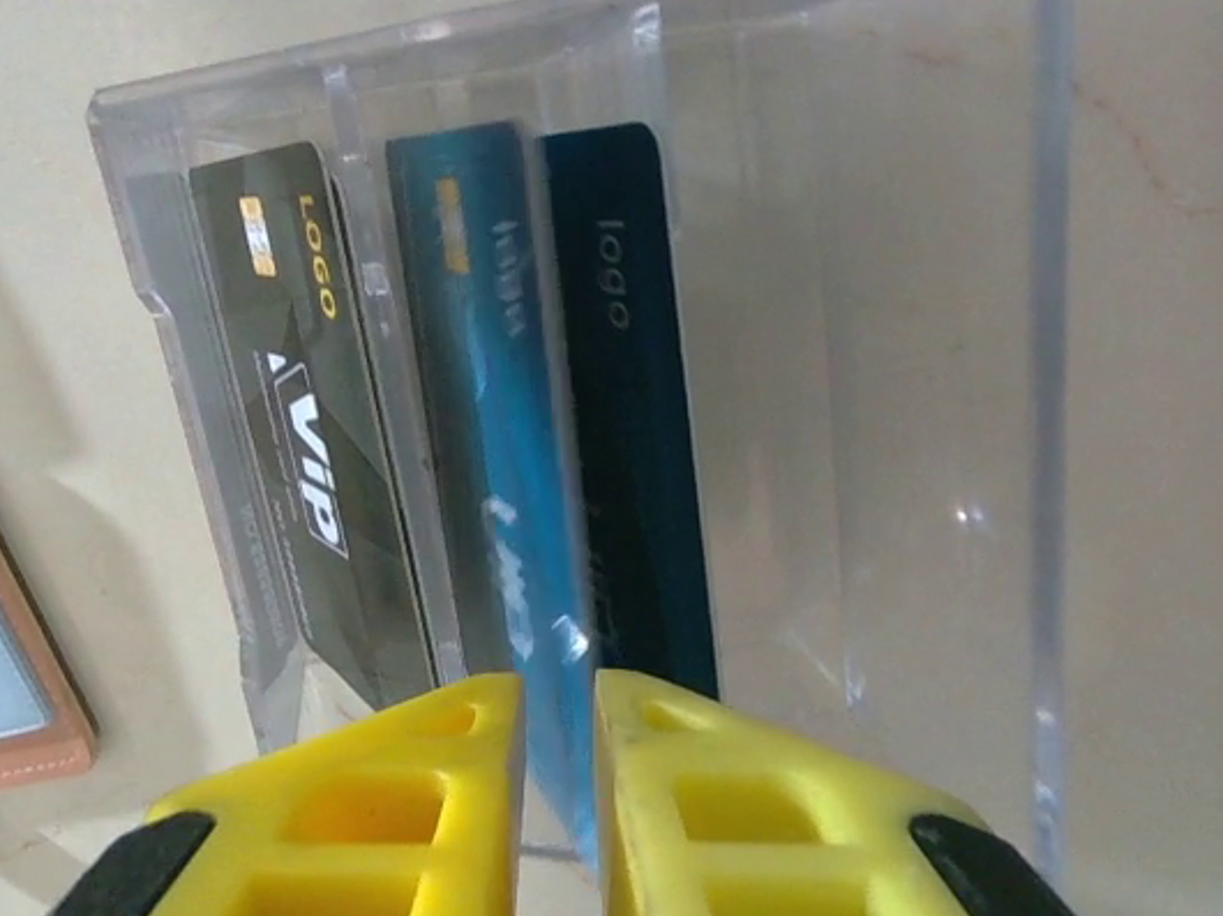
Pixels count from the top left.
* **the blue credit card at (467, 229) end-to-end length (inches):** 3
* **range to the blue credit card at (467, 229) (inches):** 4
